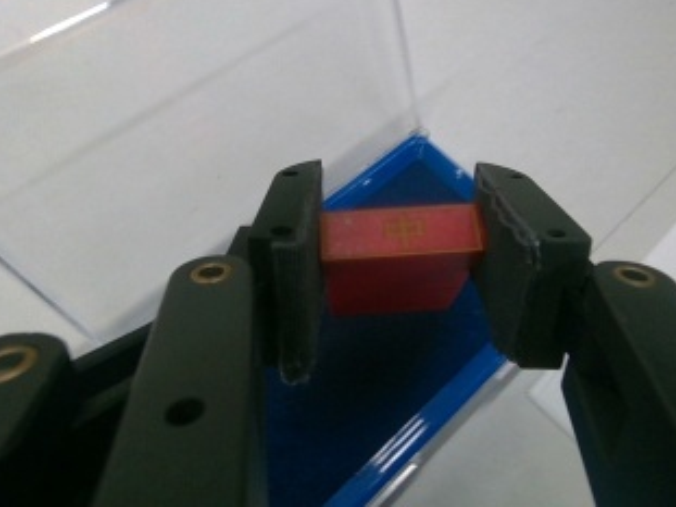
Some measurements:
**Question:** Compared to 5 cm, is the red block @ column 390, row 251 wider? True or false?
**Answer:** false

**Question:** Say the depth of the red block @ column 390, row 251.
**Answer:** 9.3 cm

